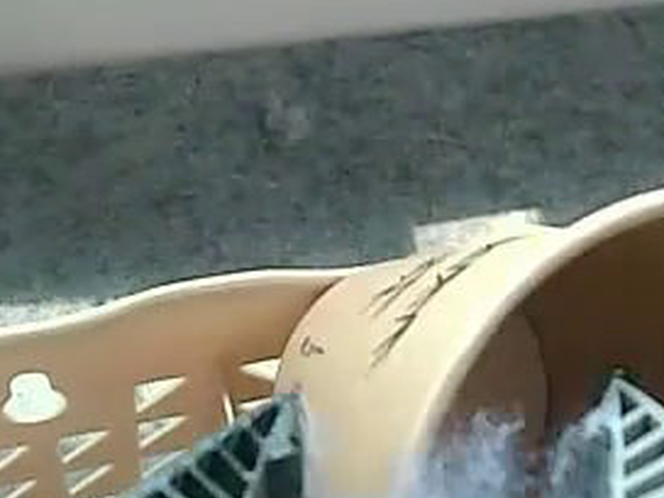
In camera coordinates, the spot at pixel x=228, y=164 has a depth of 41.6 centimeters.
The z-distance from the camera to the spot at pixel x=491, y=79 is 45.8 centimeters.
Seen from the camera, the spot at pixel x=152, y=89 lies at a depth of 43.4 centimeters.
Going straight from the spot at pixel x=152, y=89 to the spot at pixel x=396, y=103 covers 9.7 centimeters.
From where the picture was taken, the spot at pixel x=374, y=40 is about 46.5 centimeters away.
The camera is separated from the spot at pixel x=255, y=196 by 40.8 centimeters.
